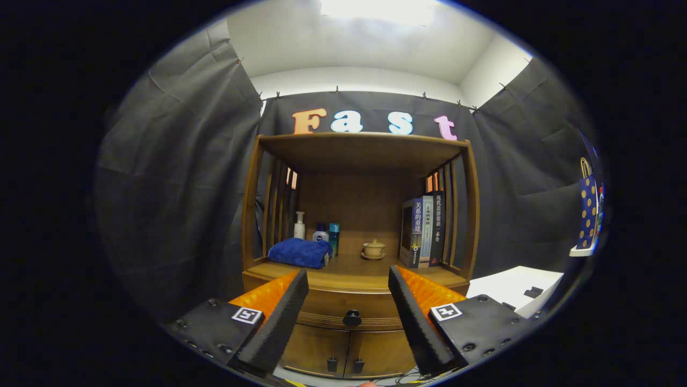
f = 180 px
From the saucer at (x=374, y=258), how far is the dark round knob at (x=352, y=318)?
13.5 in

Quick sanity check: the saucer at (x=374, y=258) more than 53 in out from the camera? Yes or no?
no

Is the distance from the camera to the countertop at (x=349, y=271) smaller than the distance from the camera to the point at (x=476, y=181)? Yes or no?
no

